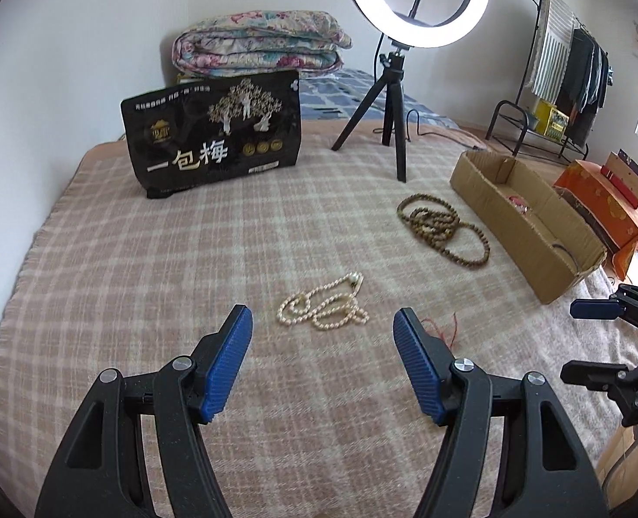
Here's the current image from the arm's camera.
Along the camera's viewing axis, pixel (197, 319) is 20.6 cm out.
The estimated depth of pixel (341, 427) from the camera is 16.3 cm.
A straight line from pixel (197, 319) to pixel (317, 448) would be 13.9 cm long.
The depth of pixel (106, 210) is 28.3 cm.
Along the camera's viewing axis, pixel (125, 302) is 20.3 cm out.
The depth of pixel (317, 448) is 15.1 cm.
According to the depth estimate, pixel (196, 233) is 27.2 cm from the camera.
